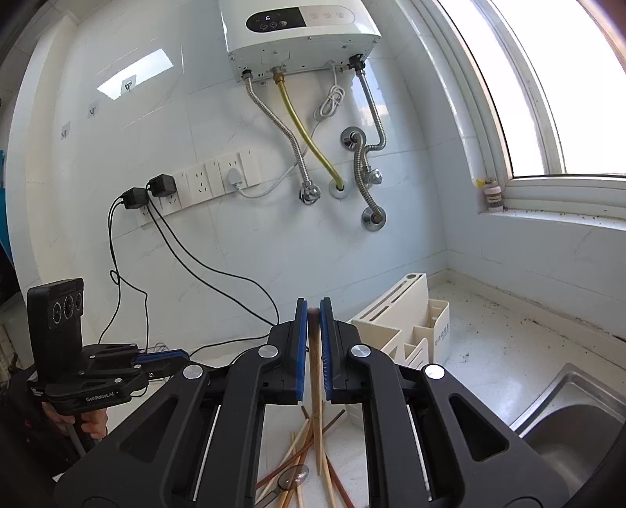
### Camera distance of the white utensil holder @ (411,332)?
The white utensil holder @ (411,332) sits about 13.2 inches away.

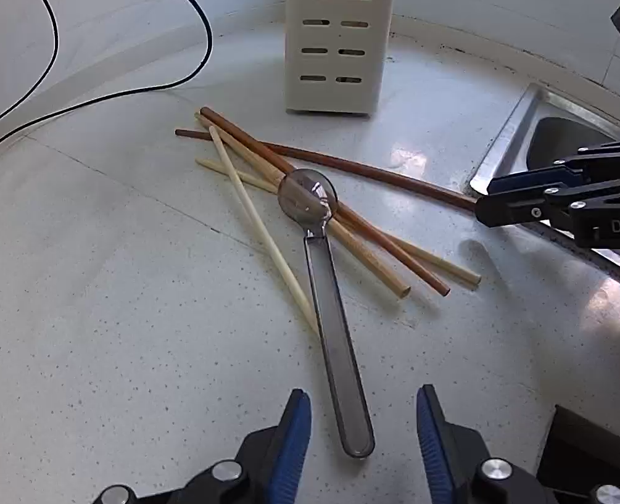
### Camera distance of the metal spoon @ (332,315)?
The metal spoon @ (332,315) sits about 6.2 inches away.

